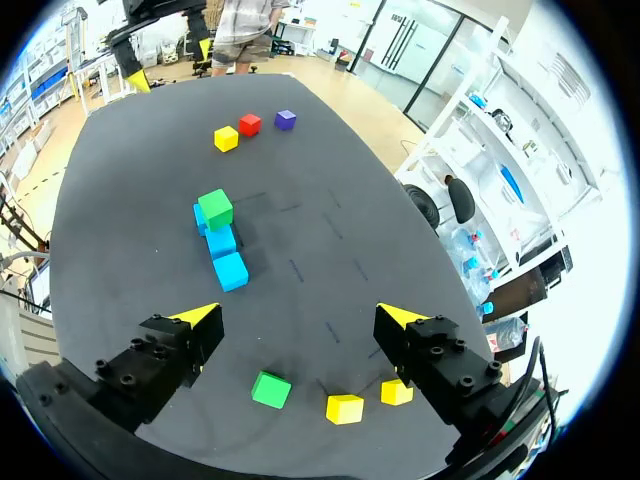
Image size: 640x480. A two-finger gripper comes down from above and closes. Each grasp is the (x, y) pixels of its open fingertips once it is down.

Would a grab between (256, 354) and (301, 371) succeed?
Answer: No

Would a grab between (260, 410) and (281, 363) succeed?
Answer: Yes

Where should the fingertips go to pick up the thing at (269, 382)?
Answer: [[245, 377], [292, 394]]

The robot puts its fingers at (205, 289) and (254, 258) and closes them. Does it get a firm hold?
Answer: Yes

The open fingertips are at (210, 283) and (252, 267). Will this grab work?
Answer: Yes

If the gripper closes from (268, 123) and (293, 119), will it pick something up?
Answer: Yes

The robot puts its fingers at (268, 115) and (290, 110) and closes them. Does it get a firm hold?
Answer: No

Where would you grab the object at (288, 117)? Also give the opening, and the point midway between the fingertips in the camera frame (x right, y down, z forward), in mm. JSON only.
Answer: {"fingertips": [[274, 128], [298, 122]], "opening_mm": 63, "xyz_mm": [-41, -222, 394]}

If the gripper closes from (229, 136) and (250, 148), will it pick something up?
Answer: No

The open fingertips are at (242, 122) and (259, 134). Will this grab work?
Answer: Yes

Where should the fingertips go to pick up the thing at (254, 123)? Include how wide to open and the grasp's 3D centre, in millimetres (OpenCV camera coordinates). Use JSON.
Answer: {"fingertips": [[234, 126], [262, 134]], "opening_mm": 60, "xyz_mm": [-110, -196, 356]}

